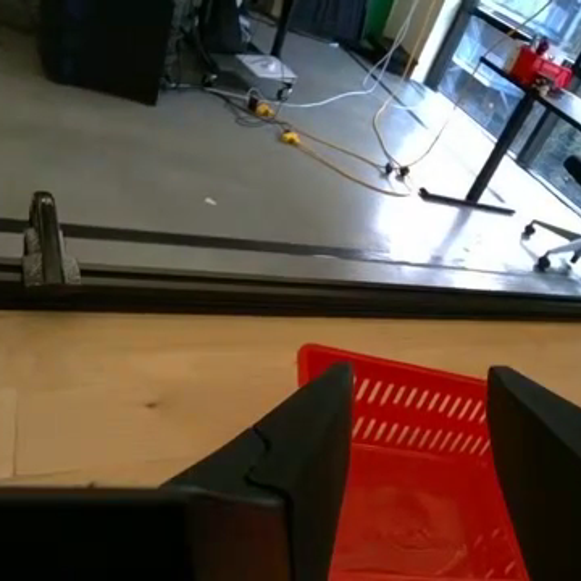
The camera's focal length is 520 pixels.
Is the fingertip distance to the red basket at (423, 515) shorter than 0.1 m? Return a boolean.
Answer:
False
